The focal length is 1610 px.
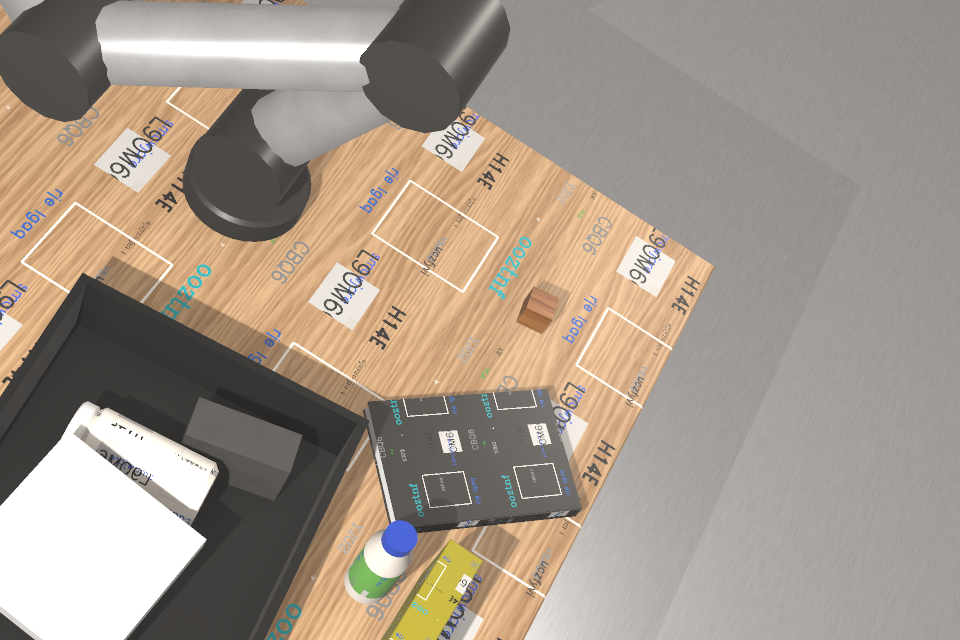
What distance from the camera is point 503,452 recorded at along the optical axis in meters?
1.619

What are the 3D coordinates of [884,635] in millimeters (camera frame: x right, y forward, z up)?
(657, 2618, -512)

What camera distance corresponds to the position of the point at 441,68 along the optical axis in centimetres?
136.7

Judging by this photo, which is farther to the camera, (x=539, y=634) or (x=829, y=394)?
(x=829, y=394)

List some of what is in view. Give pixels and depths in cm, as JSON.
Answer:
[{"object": "book", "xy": [471, 460], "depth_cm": 160.2}]

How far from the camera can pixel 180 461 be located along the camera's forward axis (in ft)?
4.720

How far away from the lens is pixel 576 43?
306.4 cm

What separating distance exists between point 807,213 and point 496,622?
1.691m

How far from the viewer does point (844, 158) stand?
10.353ft

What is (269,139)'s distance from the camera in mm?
1559

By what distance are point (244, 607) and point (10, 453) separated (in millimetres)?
254

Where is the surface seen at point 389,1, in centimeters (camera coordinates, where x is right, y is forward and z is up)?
(-16.6, 295.5, 58.4)

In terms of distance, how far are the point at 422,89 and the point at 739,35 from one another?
6.430 feet

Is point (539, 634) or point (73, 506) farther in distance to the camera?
point (539, 634)

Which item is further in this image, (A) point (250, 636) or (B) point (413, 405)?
(B) point (413, 405)

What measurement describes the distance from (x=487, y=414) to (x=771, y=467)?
119.0 cm

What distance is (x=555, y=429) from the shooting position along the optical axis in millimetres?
1655

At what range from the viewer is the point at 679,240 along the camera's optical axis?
2.900 meters
